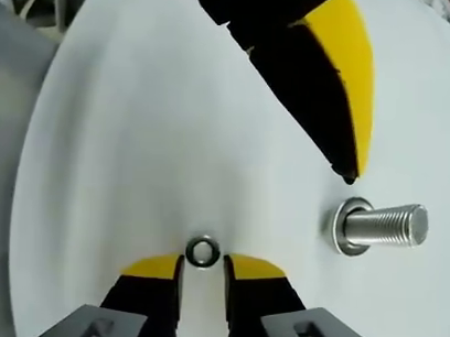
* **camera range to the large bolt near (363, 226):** 93 millimeters
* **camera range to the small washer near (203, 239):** 126 millimeters
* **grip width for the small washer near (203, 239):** 19 millimeters
